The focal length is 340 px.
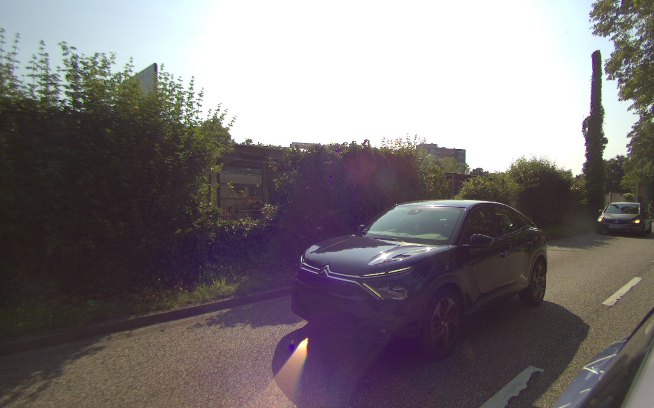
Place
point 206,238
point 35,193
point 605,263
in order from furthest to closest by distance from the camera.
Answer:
point 605,263, point 206,238, point 35,193

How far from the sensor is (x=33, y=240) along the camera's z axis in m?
4.56

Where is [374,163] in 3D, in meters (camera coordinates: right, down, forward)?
(1.23, -0.85, 8.07)

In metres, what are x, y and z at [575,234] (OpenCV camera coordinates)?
(11.53, 1.50, 15.43)

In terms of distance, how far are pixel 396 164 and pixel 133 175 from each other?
6.02 meters

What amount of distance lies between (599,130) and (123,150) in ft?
90.2

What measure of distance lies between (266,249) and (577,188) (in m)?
20.7

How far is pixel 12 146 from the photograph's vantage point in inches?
166

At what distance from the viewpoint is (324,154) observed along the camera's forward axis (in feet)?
23.5

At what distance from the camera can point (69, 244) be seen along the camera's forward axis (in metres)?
4.46

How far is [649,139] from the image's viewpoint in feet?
177

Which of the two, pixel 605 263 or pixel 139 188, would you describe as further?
pixel 605 263

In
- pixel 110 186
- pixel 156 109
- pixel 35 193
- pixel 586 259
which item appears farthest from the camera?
pixel 586 259

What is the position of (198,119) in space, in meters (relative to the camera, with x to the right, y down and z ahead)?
(-2.20, -1.37, 5.97)

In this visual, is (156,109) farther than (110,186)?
Yes

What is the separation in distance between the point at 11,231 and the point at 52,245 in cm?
51

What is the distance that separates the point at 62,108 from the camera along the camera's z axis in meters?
4.78

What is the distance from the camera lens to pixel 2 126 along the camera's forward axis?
4.23 m

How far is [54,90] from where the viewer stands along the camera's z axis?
16.8ft

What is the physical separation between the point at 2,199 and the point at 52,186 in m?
0.50

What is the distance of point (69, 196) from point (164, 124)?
5.62ft

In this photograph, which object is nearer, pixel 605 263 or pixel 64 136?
pixel 64 136

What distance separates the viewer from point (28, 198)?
14.1ft
